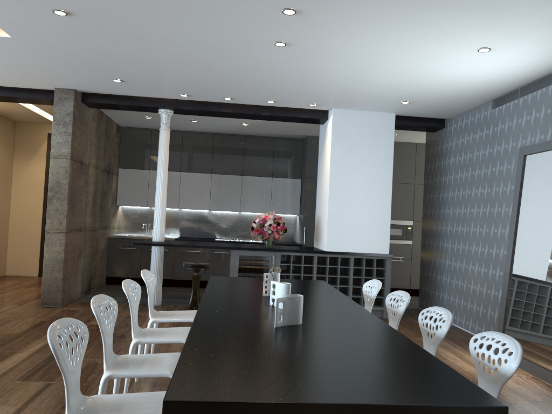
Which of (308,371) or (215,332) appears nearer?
(308,371)

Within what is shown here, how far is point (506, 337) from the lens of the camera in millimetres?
2341

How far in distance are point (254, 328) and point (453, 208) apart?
507 cm

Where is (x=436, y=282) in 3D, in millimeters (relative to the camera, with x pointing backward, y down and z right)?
(-7350, 1165, 2466)

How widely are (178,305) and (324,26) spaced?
465cm

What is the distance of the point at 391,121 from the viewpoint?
6.98 metres

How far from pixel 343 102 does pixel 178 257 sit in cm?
432

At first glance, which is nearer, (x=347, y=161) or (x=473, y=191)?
(x=473, y=191)

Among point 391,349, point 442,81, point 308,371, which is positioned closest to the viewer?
point 308,371

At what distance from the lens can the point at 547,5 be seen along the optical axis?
345 centimetres

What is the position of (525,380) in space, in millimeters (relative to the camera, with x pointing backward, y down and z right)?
(-4356, 1584, 2277)

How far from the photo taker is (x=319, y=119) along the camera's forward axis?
724cm

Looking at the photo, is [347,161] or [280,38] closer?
[280,38]

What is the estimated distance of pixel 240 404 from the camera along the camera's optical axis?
5.24 ft

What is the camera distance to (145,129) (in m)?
9.28

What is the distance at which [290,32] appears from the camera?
4.20m

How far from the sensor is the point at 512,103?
18.3ft

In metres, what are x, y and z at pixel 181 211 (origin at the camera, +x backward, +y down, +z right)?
(-9.68, 0.08, -1.90)

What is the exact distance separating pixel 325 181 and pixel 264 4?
3716 millimetres

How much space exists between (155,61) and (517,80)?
3933 mm

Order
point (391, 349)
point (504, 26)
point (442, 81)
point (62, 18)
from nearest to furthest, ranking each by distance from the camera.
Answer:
1. point (391, 349)
2. point (504, 26)
3. point (62, 18)
4. point (442, 81)

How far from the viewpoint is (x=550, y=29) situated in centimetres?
387

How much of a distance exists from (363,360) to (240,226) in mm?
7715
